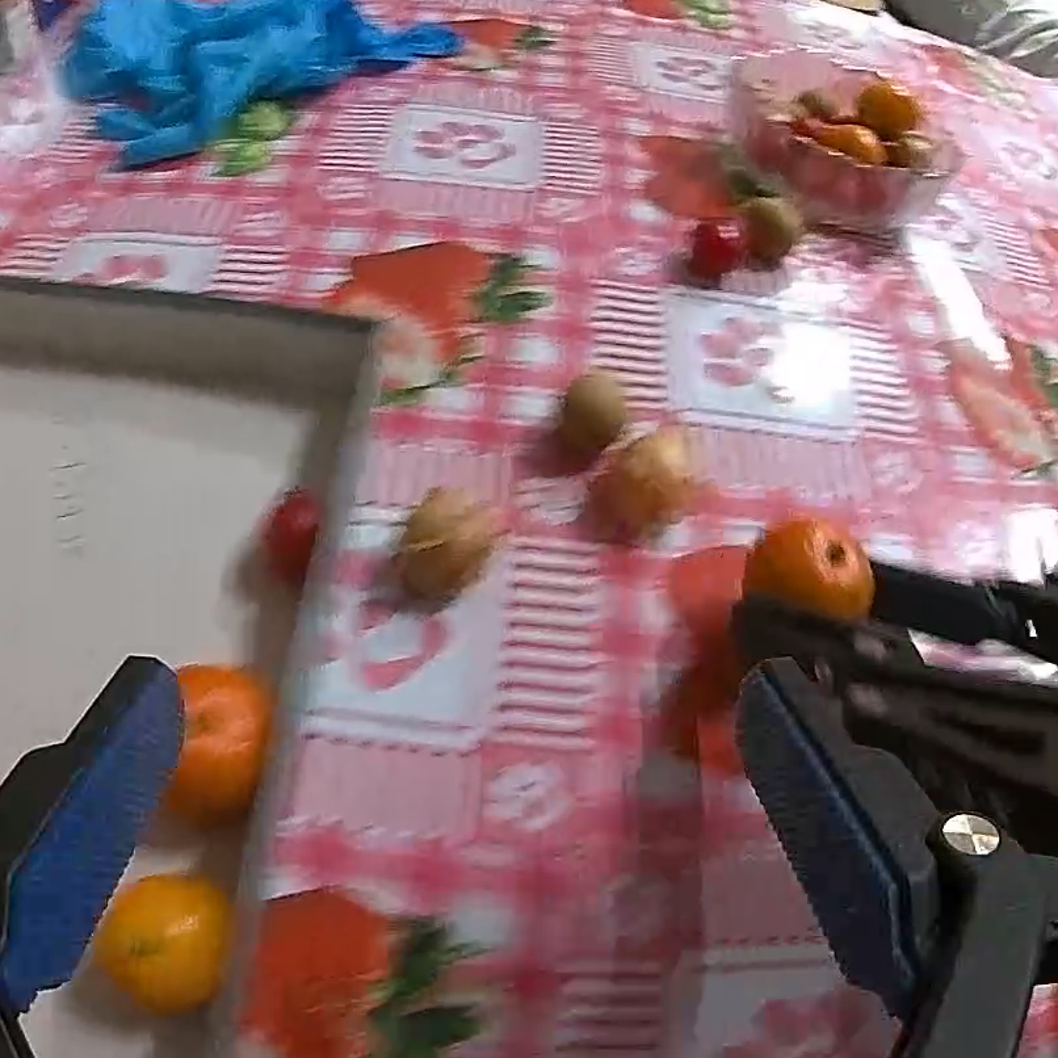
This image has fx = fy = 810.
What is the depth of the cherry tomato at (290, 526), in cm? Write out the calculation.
Physical size ≈ 2.6 cm
Edge pixels: (280, 579), (298, 489)
Size in pixels = √((298 − 280)² + (579 − 489)²) = 92 px
Distance from the camera = focal length × physical size / size in pixels = 810 × 2.6 / 92 = 22.9 cm
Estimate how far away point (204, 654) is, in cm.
21.3
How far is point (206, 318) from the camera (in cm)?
25.6
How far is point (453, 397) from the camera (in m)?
0.277
